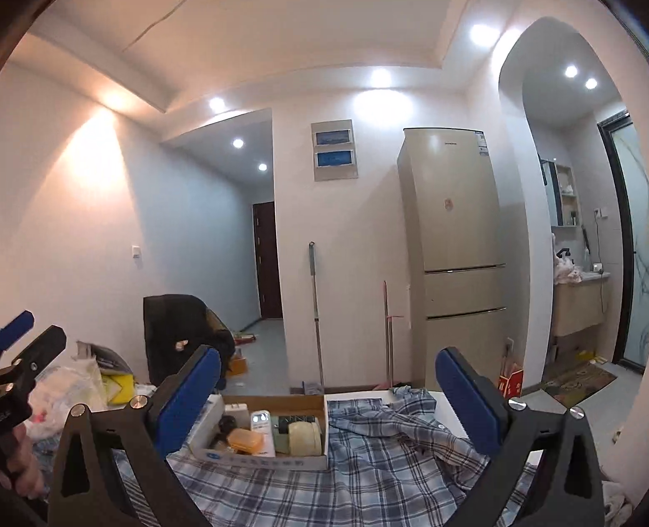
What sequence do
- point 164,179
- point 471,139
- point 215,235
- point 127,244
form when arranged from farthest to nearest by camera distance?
1. point 215,235
2. point 164,179
3. point 127,244
4. point 471,139

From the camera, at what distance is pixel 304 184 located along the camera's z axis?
6.056 ft

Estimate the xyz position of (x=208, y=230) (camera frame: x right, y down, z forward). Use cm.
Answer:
(-151.2, -43.6, 309.1)

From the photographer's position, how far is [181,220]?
2494mm

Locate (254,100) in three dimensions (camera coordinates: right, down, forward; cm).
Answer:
(-60.5, -141.8, 183.7)

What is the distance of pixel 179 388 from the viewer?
0.074m

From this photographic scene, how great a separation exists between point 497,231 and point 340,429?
52.18 inches

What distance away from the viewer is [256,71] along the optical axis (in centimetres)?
152.7

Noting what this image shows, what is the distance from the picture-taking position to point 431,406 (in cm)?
41.4

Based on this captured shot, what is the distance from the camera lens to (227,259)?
140.77 inches

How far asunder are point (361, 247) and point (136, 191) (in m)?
2.007

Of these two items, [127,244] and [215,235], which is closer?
[127,244]

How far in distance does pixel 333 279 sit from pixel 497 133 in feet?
5.405

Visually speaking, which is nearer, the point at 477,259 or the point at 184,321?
the point at 477,259

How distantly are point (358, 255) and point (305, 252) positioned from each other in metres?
0.376

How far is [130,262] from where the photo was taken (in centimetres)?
170.7

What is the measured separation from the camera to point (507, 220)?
1452mm

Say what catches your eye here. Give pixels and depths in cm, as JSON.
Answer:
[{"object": "broom", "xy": [387, 333], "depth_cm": 154.0}, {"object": "pale tape roll", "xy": [305, 438], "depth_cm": 31.9}, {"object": "mop", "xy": [314, 311], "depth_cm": 182.9}, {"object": "shallow cardboard box", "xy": [260, 457], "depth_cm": 30.1}, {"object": "blue plaid cloth", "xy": [368, 474], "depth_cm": 28.0}, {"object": "dark chair", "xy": [176, 328], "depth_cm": 142.3}]
